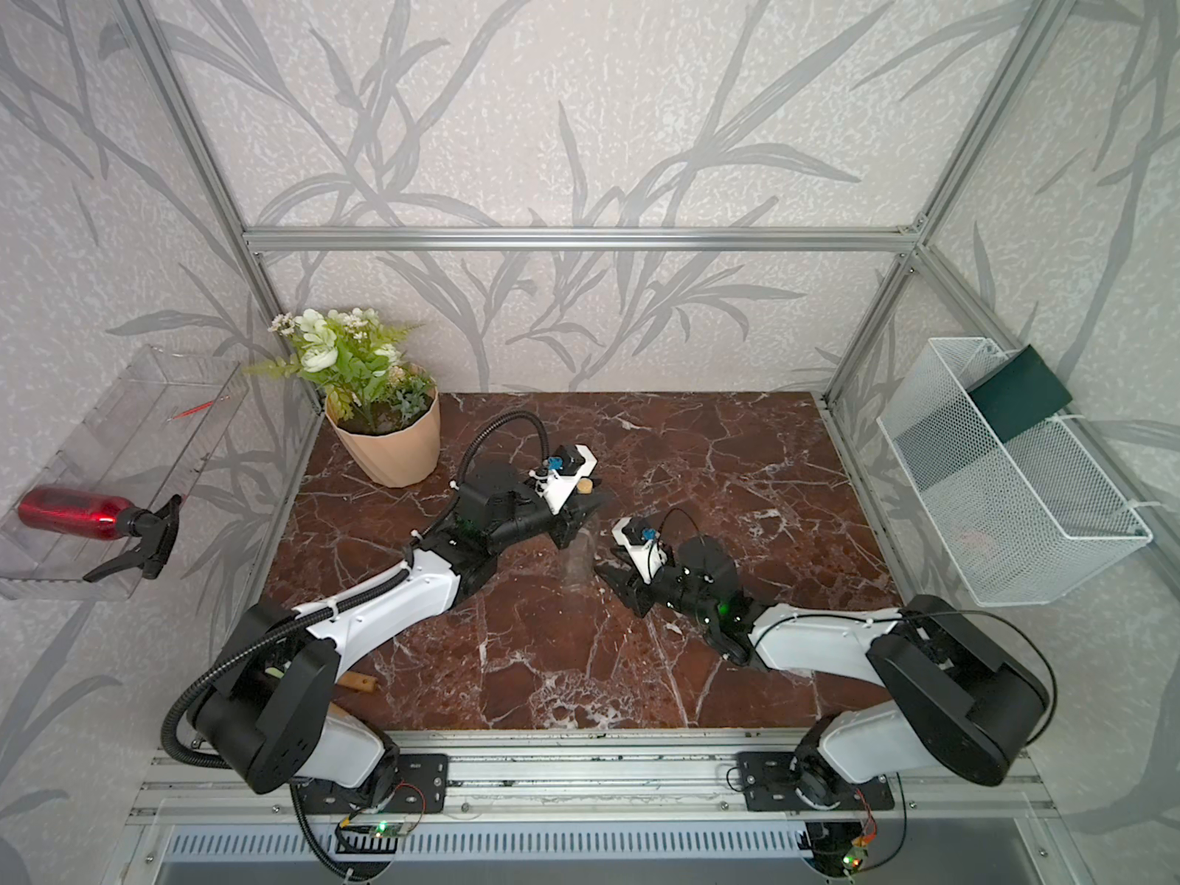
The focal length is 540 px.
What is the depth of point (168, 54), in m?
0.750
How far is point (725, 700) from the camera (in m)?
0.827
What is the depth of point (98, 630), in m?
0.689
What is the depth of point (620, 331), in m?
1.145
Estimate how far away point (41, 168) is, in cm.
60.8
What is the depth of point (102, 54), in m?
0.690
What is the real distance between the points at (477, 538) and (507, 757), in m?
0.366
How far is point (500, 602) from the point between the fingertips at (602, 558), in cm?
19.9
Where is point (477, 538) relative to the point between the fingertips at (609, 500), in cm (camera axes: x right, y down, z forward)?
-17.2, 3.2, -12.4
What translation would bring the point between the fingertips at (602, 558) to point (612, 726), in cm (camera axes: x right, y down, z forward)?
1.0, 23.5, -5.8
